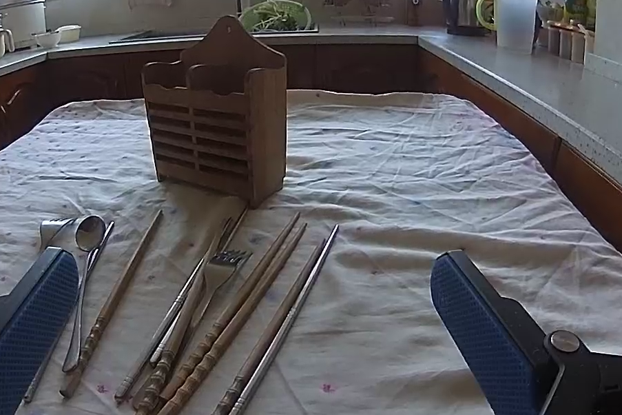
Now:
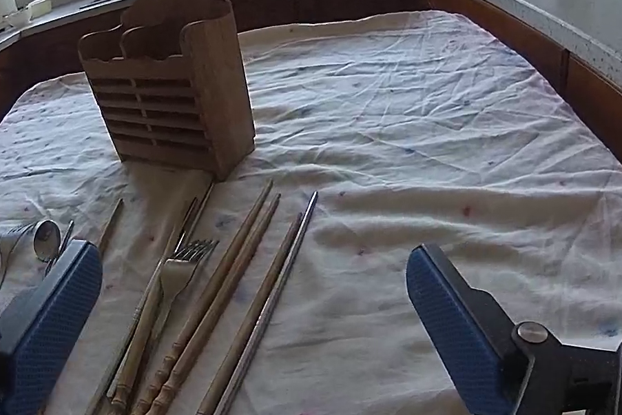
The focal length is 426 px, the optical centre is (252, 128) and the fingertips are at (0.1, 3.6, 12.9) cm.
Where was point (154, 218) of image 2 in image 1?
[193, 229]
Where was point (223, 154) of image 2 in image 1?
[258, 186]
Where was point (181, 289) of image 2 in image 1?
[220, 284]
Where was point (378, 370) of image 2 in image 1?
[388, 355]
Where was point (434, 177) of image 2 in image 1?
[437, 224]
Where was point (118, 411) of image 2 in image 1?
[164, 372]
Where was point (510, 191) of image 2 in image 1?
[500, 238]
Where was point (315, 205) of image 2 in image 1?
[336, 234]
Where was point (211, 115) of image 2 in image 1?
[256, 150]
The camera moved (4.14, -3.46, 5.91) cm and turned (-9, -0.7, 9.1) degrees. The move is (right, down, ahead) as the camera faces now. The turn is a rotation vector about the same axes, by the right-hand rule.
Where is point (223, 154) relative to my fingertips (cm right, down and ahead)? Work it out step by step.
In image 1: (258, 186)
Lens distortion: small
Without the rotation = (258, 186) rotated by (9, 0.7, -9.1) degrees = (267, 117)
Parallax in x = 267 − 223 = 44 px
Pixels from centre = 267 − 252 = 15 px
Depth = (focal length × move right − pixels from centre × move ahead) ÷ parallax = (426 × 4.14 − 15 × 5.91) ÷ 44 = (1763.64 − 88.65) ÷ 44 = 1674.99 ÷ 44 = 38.1 cm
Right of the camera = (x − centre x) × depth ÷ focal length = (223 − 252) × 38.1 ÷ 426 = -2.6 cm
Down from the camera = (y − centre y) × depth ÷ focal length = (154 − 128) × 38.1 ÷ 426 = 2.3 cm
Offset = (right, down, depth) − fingertips = (-2.6, 2.3, 38.1) − (0.1, 3.6, 12.9) = (-2.7, -1.3, 25.2) cm
Between the fingers? no
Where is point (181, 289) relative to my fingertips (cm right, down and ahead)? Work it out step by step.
In image 1: (220, 284)
Lens distortion: small
Without the rotation = (220, 284) rotated by (9, 0.7, -9.1) degrees = (245, 214)
Parallax in y = 214 − 289 = -75 px
Pixels from centre = 214 − 128 = 86 px
Depth = (focal length × move down − pixels from centre × move ahead) ÷ parallax = (426 × (-3.46) − 86 × 5.91) ÷ (-75) = (-1473.96 − 508.26) ÷ (-75) = -1982.22 ÷ (-75) = 26.4 cm
Right of the camera ≈ -4.7 cm
Down from the camera ≈ 10.6 cm
Offset = (right, down, depth) − fingertips = (-4.7, 10.6, 26.4) − (0.1, 3.6, 12.9) = (-4.8, 7.0, 13.5) cm
Between the fingers? no
